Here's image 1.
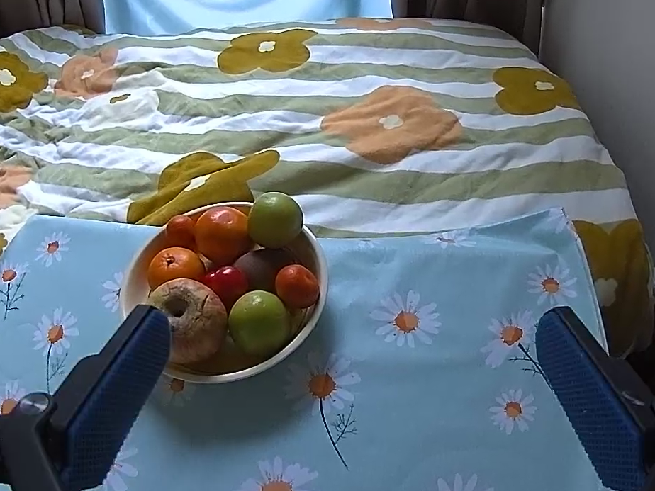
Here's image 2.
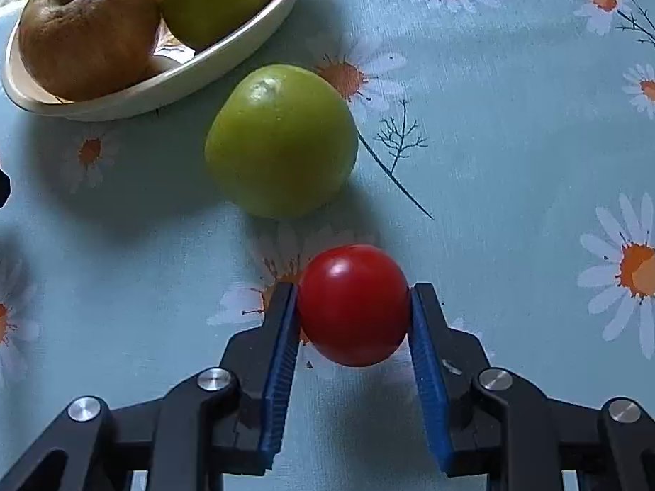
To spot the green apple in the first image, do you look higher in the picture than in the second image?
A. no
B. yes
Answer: A.
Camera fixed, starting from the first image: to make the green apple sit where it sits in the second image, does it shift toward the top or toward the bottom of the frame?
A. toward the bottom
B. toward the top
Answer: B.
